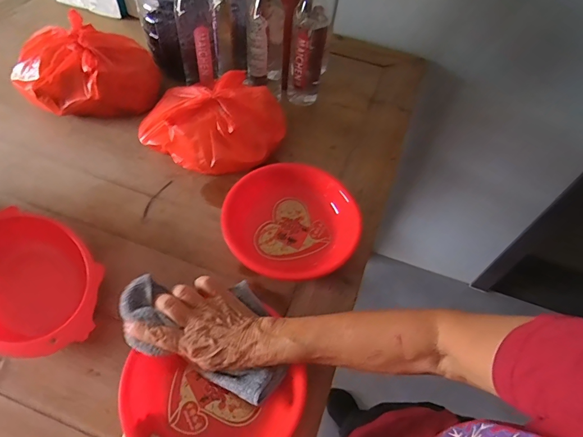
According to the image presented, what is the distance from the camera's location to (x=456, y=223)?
139.9 centimetres

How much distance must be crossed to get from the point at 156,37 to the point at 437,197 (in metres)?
1.046

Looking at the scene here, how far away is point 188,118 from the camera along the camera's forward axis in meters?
0.555

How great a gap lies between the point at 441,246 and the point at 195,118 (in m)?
1.227

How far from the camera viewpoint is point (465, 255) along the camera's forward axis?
1.505 meters

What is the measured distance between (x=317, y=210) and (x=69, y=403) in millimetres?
385

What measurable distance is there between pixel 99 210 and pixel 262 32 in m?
0.397

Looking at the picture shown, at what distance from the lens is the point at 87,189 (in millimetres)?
565

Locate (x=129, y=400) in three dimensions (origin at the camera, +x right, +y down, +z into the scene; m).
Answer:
(-0.168, 0.188, 0.384)

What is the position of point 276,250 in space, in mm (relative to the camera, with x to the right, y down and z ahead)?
(-21, 45, 524)

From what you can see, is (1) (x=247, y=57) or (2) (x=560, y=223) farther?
(2) (x=560, y=223)

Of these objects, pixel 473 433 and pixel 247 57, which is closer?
pixel 473 433

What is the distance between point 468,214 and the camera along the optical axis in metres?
1.362

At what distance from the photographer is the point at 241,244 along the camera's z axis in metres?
0.491

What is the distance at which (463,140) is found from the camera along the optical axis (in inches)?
42.24

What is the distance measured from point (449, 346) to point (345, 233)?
0.739ft

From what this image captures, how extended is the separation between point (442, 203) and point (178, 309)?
45.83 inches

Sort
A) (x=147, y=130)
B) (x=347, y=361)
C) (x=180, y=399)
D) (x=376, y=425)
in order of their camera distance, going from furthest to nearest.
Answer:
(x=147, y=130)
(x=376, y=425)
(x=180, y=399)
(x=347, y=361)

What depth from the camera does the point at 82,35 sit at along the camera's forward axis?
601 millimetres

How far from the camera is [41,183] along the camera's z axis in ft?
1.847

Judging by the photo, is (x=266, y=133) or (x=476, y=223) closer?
(x=266, y=133)

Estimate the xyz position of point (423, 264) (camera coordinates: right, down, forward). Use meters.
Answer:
(0.558, 0.196, 1.576)

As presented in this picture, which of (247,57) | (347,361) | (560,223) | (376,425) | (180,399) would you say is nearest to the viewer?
(347,361)
